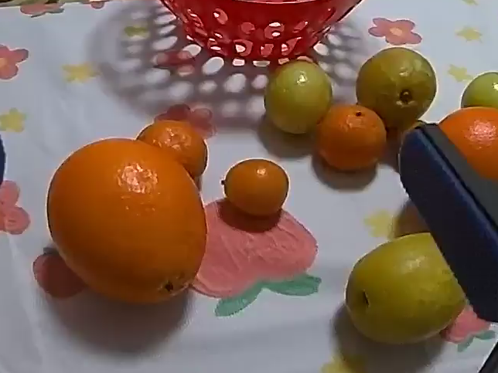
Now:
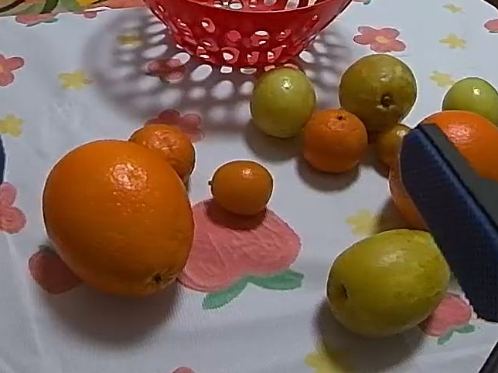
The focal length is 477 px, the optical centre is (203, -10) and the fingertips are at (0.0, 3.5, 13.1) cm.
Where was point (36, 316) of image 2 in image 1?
[39, 321]
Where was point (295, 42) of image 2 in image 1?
[310, 34]
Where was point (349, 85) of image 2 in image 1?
[367, 79]
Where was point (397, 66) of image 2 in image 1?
[417, 60]
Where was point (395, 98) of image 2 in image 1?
[415, 93]
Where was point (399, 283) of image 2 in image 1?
[423, 290]
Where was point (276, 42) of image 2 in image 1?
[290, 34]
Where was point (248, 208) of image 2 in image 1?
[262, 209]
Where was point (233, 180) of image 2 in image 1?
[247, 179]
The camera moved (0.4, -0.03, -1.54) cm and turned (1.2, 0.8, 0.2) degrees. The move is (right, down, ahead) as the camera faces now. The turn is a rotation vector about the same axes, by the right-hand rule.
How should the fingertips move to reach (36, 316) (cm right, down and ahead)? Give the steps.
In image 1: (39, 321)
Lens distortion: too large to triangulate
Depth by eye ≈ 20.0 cm
Right of the camera ≈ -9.0 cm
Down from the camera ≈ 17.5 cm
Offset = (right, down, depth) - fingertips = (-9.0, 17.5, 20.0) - (0.0, 3.5, 13.1) = (-9.0, 14.0, 6.9) cm
If I closed now, would that point be between the fingertips? no
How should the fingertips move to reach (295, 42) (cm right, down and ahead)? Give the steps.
In image 1: (310, 34)
Lens distortion: small
Corrected for the turn = (310, 34) rotated by (-1.2, -0.8, -0.2) degrees = (303, 44)
Disparity in x = 303 - 295 = 8 px, too small to triangulate
Depth by eye ≈ 38.0 cm
Right of the camera ≈ 7.5 cm
Down from the camera ≈ 4.3 cm
Offset = (right, down, depth) - fingertips = (7.5, 4.3, 38.0) - (0.0, 3.5, 13.1) = (7.5, 0.8, 24.9) cm
If I closed now, would that point be between the fingertips? no
